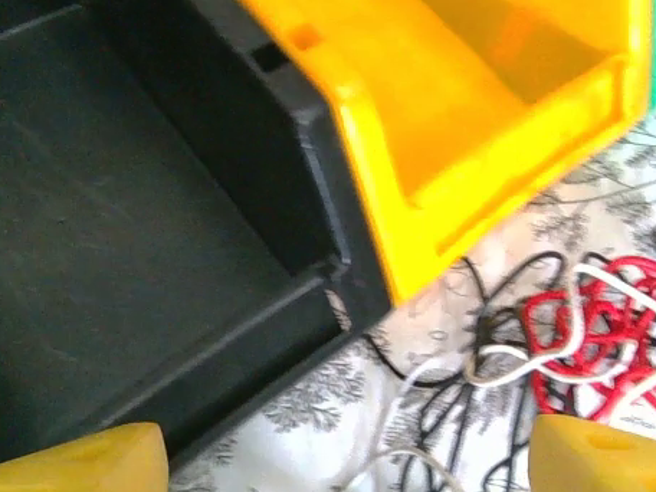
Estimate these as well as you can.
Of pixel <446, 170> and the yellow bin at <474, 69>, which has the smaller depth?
pixel <446, 170>

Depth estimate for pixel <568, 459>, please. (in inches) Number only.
3

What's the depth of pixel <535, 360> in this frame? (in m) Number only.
0.18

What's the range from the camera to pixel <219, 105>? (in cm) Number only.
15

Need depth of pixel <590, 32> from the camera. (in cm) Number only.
18

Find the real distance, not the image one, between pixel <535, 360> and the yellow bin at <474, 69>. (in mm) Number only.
119

